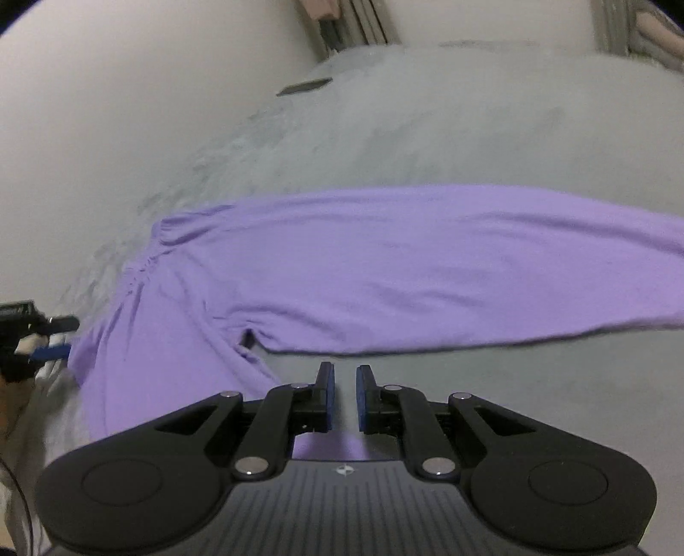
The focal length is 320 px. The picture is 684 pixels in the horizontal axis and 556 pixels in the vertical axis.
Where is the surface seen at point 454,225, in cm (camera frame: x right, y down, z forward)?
(8.5, -5.5, 23.3)

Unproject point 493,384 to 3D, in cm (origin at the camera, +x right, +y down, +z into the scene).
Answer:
(7.5, 4.5, 14.5)

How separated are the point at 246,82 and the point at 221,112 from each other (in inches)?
9.67

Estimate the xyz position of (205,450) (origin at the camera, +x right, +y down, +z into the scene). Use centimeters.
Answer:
(-3.1, 3.4, 5.9)

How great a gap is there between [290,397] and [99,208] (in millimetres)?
1436

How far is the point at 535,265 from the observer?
184 millimetres

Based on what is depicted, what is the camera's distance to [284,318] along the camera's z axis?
8.62 inches

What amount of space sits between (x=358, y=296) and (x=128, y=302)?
11.04 inches

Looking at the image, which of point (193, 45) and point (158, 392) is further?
point (193, 45)

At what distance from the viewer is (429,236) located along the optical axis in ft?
0.764

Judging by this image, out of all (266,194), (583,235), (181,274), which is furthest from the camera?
(266,194)

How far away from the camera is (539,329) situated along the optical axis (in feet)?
0.508

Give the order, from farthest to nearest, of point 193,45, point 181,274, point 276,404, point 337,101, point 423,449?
point 193,45 > point 337,101 > point 181,274 > point 276,404 > point 423,449

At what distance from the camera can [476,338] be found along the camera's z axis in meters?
0.164

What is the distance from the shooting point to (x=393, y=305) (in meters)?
0.200

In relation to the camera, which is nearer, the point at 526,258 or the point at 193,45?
the point at 526,258

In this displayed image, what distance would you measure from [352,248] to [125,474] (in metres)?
0.223

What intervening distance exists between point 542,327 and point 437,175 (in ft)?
0.633

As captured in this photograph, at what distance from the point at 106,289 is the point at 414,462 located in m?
0.468

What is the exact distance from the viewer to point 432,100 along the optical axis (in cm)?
47.0

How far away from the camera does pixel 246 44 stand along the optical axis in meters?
1.288

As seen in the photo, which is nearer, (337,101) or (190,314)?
(190,314)

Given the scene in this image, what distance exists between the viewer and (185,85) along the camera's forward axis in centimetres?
113.7
